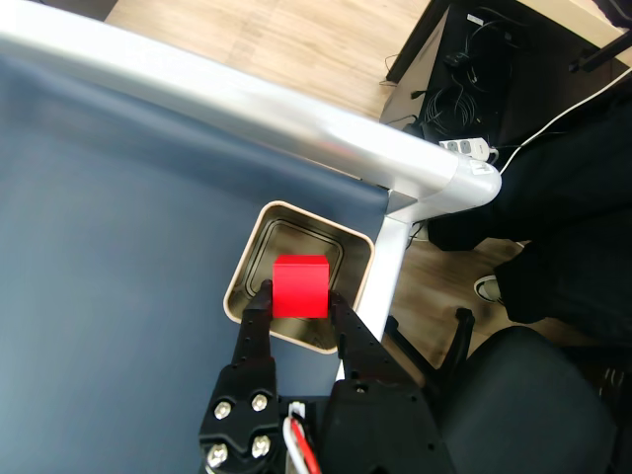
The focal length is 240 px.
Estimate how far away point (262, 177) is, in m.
0.256
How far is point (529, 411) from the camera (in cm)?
51.5
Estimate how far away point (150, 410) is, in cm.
21.0
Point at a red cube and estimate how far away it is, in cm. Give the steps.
Position in the image: (300, 286)
Edge pixels: (273, 286), (329, 286)
Size in pixels = 329 − 273 = 56 px
Actual size ≈ 3.4 cm
Distance = focal length × actual size / size in pixels = 240 × 3.4 / 56 = 14.6 cm
